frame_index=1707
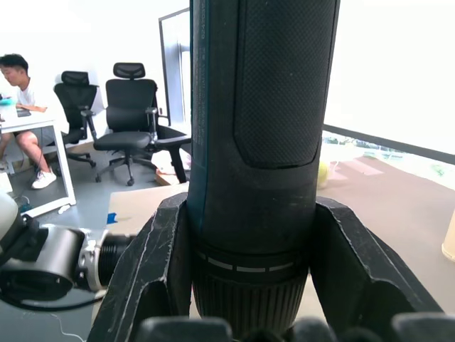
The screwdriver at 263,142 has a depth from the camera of 0.065 m.
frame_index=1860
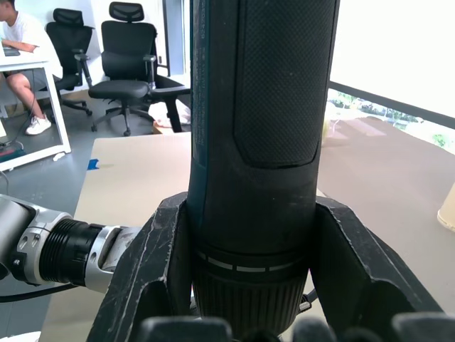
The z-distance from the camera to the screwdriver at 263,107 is 0.063 m.
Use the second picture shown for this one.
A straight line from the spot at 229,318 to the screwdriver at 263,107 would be 0.063 m long.
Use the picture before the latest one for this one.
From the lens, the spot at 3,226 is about 0.242 m away.
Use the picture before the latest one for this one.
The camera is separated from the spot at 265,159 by 0.066 m.
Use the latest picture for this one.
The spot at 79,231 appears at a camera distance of 0.247 m.
